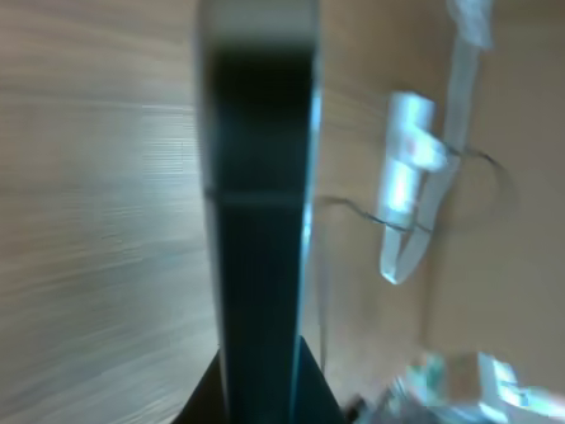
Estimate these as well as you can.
Is distance camera to the surface at (478, 45) smaller than 40 centimeters? Return a boolean. Answer: False
Is distance camera to the surface at (428, 64) smaller than 30 centimeters? Return a boolean. Answer: False
Is distance camera to the surface at (69, 371) smaller than 38 centimeters? Return a boolean. Answer: True
Is distance camera to the surface at (432, 64) smaller than 200 centimeters? Return a boolean. Answer: True
Is distance camera to the surface at (52, 119) smaller than 10 centimeters? Return a boolean. Answer: False
Is distance camera to the surface at (523, 10) smaller than 50 centimeters? Return a boolean. Answer: False
how far apart the surface at (525, 292) and the surface at (478, 45) Answer: 54.2 centimeters
